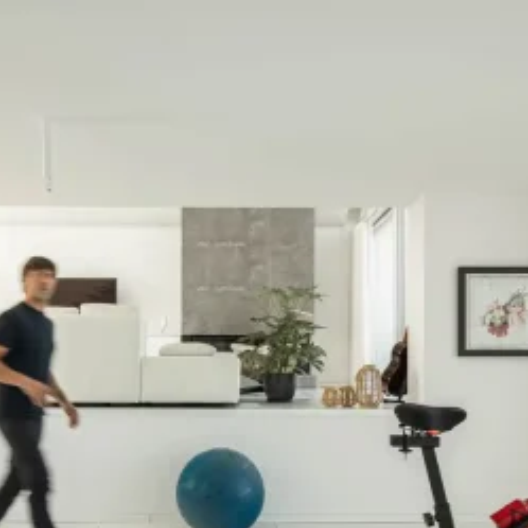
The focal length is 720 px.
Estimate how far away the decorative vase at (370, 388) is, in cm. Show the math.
Endpoints: (366, 364), (370, 407)
Actual size ≈ 31.9 cm
Size in the image = √((370 − 366)² + (407 − 364)²) = 43 px
Distance from the camera = focal length × actual size ÷ size in the image = 720 × 31.9 ÷ 43 = 534.1 cm
